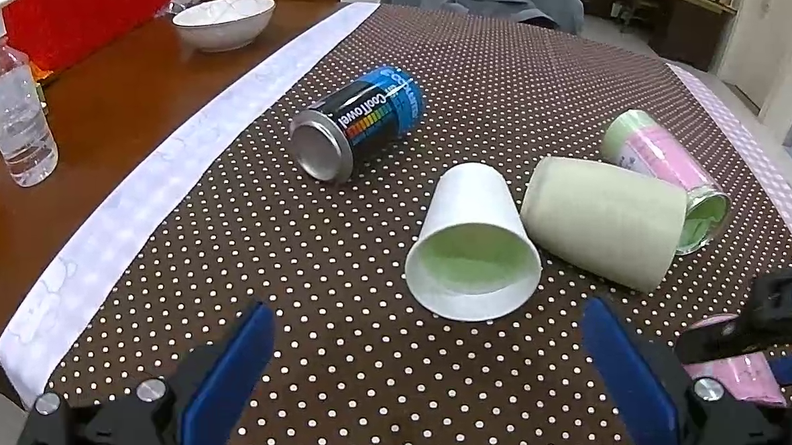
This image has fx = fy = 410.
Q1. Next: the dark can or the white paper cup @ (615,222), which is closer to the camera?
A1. white paper cup

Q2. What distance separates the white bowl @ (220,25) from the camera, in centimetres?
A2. 50.1

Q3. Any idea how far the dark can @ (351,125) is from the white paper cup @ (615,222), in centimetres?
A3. 19.6

